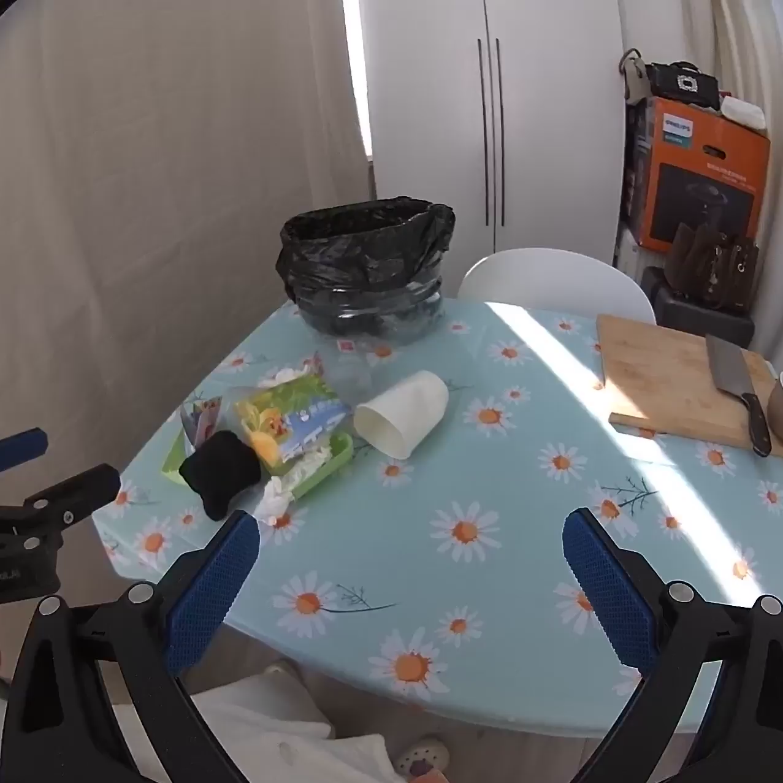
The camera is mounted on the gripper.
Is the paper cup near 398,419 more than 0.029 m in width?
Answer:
Yes.
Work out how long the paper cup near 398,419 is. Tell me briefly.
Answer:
Roughly 0.10 m.
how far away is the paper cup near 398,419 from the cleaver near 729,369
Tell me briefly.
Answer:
Somewhere around 0.52 m.
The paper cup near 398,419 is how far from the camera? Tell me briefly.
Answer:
The camera is 0.37 m from the paper cup near 398,419.
